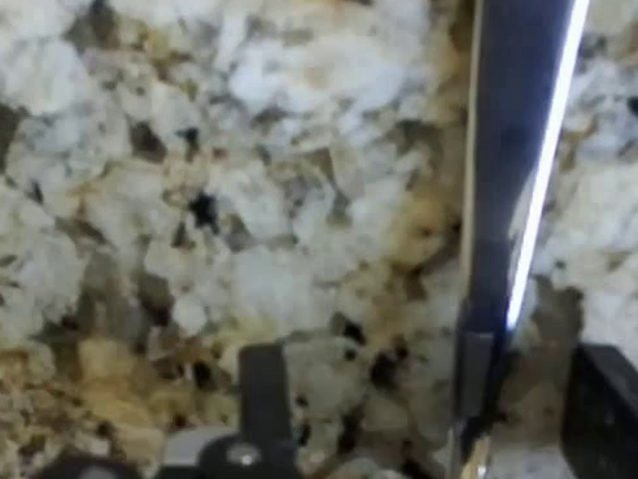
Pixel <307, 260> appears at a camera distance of 6.6 inches.
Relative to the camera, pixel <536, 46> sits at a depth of 6.1 inches.
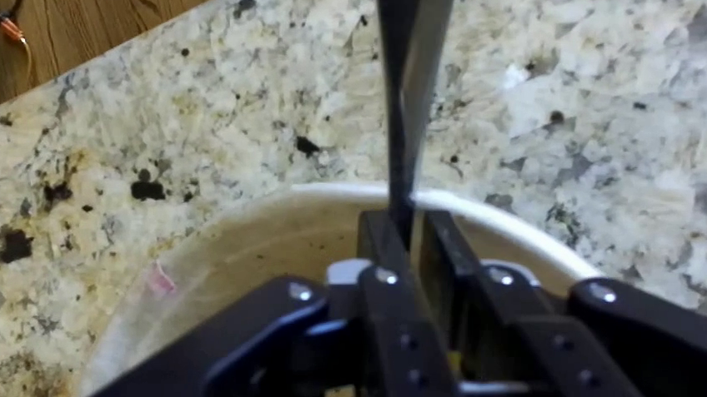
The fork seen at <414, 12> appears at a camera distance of 5.9 inches.
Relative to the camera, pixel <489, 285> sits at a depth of 5.1 inches.
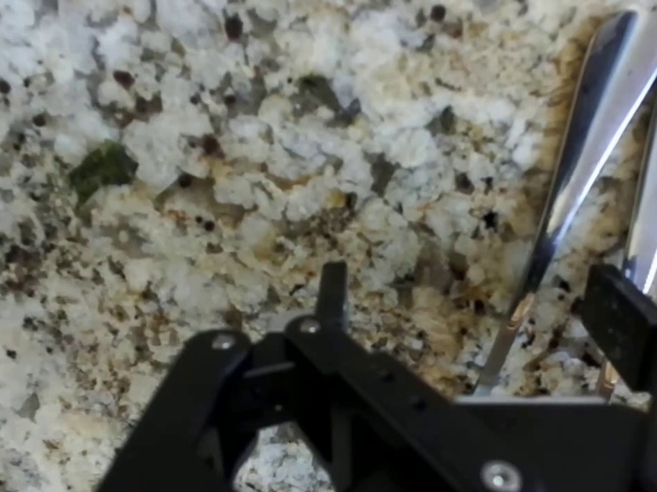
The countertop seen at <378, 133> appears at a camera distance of 6.4 inches.
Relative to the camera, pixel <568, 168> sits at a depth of 6.1 inches.
